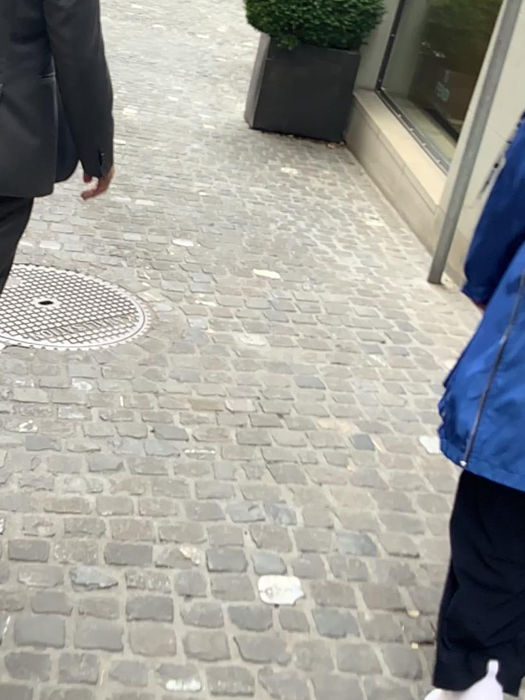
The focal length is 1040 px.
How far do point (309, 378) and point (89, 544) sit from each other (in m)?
1.18

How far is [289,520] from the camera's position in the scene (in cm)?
252

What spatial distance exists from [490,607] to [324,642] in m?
0.41

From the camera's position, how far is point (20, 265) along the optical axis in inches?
148

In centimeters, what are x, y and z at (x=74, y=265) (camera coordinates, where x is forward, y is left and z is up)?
(386, 71, 32)

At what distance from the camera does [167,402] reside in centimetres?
297

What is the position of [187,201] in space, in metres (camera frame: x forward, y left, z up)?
(4.86, 0.36, 0.70)

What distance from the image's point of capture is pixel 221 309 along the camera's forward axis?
12.1ft

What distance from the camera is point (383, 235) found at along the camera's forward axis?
4891 mm

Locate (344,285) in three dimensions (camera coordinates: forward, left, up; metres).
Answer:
(4.17, -0.32, 0.26)

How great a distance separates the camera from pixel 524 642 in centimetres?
187

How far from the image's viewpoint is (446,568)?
1.92 m

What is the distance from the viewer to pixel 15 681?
1872mm

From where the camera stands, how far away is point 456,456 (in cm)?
184
